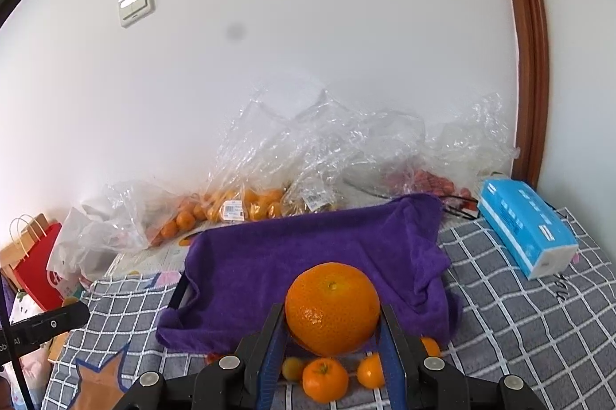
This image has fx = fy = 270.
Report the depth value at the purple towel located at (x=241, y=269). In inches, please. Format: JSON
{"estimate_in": 15.1}

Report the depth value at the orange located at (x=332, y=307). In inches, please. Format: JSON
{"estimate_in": 4.0}

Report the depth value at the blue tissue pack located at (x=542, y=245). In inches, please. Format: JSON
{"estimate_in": 9.8}

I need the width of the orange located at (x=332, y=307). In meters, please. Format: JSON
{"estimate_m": 0.038}

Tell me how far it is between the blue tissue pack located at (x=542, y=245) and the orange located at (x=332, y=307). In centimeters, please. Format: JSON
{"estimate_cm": 28.9}

